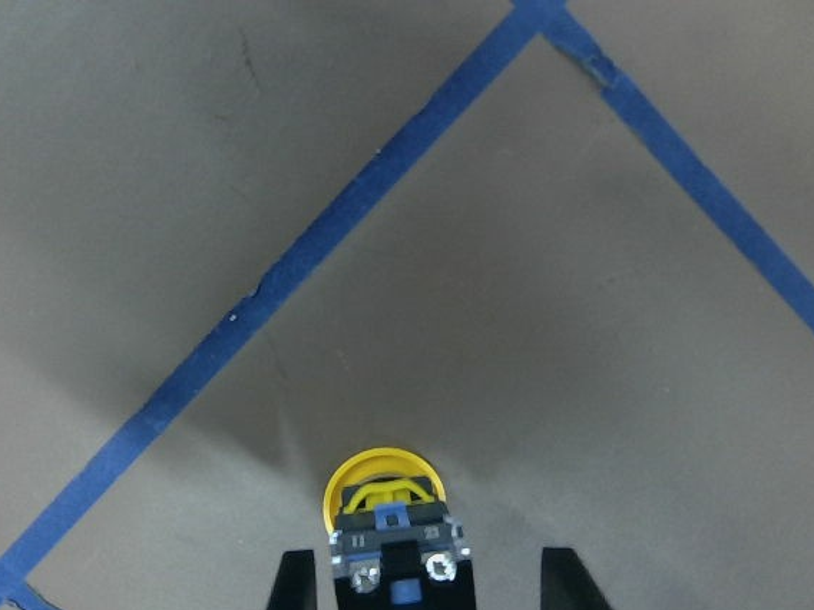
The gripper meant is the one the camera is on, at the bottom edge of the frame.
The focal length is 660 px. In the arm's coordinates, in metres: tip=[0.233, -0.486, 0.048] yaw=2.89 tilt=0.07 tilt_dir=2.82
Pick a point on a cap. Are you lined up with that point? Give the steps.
Cap: pixel (380, 480)
Going straight down, the gripper lands at: (426, 584)
Offset right in the picture ≈ -0.008 m
Offset up in the picture ≈ 0.015 m
Picture right, in the arm's axes = (cos(yaw), sin(yaw)) = (cos(2.89), sin(2.89)) = (-0.969, 0.249)
Picture up, in the arm's axes = (-sin(yaw), cos(yaw)) = (-0.249, -0.969)
Move = offset right * picture right + offset up * picture up = -0.008 * (-0.969, 0.249) + 0.015 * (-0.249, -0.969) = (0.004, -0.017) m
New position = tip + move = (0.233, -0.486) + (0.004, -0.017) = (0.237, -0.503) m
Length of the move = sqrt(0.004^2 + (-0.017)^2) = 0.017 m
Lined up (within 0.02 m)? 0.017 < 0.02, so yes
